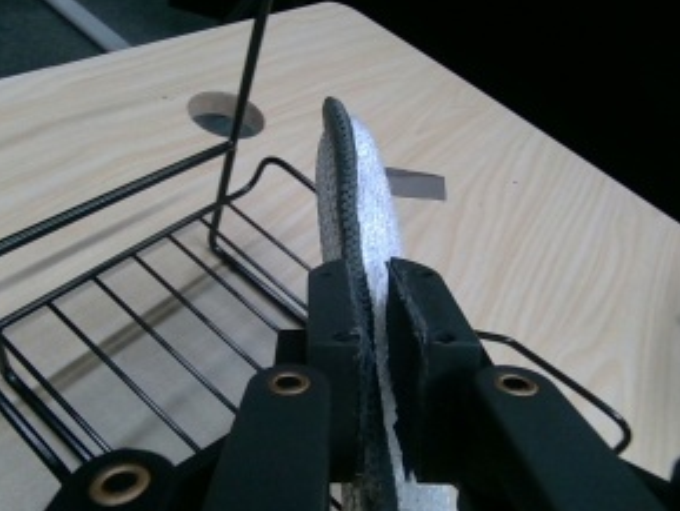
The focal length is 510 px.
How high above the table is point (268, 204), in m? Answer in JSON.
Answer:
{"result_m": 0.000}
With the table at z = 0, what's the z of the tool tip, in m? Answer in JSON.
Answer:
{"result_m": 0.110}
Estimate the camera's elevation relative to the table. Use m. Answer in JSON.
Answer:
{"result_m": 0.193}
